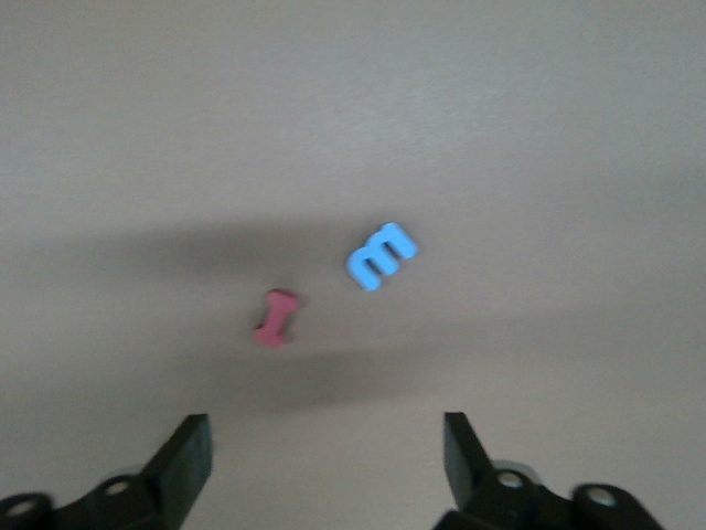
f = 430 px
Input: I need the actual distance from the surface at 616,318 to the surface at 216,159, not the on-screen one. Give it in millimetres.
Output: 255 millimetres
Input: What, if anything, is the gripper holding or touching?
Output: Nothing visible
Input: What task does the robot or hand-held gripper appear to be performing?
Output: The open gripper appears to be positioned to pick up or move one of the small letter-shaped pieces, although the exact task is not certain.
Input: Say how far the surface at 461,60 is from the spot at pixel 275,318. Give it in millimetres.
Output: 174 millimetres
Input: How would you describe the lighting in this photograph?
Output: The lighting is dim and diffuse, with soft shadows falling across the pale surface.
